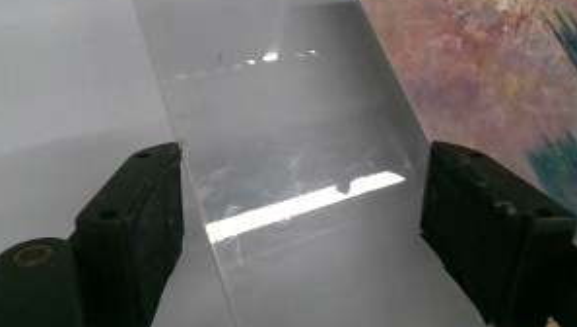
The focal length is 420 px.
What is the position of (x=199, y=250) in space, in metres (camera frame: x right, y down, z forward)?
(-0.028, 0.027, 0.131)

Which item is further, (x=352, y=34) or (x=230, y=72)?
(x=352, y=34)

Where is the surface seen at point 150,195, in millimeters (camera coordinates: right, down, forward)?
(-26, 6, 79)

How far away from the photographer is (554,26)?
0.16m

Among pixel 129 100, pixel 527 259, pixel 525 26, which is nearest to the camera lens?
pixel 527 259

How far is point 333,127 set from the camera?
0.16 m

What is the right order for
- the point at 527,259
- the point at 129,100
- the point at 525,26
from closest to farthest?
1. the point at 527,259
2. the point at 129,100
3. the point at 525,26

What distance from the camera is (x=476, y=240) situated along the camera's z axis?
0.08 metres

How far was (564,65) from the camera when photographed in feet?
0.50

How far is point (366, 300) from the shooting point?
0.15 metres

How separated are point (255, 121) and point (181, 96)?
0.03 metres

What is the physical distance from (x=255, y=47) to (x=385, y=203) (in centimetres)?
7.5

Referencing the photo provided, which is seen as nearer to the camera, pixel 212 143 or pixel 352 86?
pixel 212 143

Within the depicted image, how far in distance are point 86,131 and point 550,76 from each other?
15.6cm

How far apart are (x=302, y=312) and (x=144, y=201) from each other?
0.267 feet

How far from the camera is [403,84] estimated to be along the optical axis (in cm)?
12.8

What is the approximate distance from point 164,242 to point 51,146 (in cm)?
6.2

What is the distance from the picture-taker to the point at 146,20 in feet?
0.46

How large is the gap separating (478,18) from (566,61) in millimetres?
37

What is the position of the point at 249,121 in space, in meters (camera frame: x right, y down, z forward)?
(-0.014, -0.014, 0.147)

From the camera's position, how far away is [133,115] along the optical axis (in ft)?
0.44

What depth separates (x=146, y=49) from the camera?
0.457 feet

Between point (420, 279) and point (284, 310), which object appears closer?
point (284, 310)
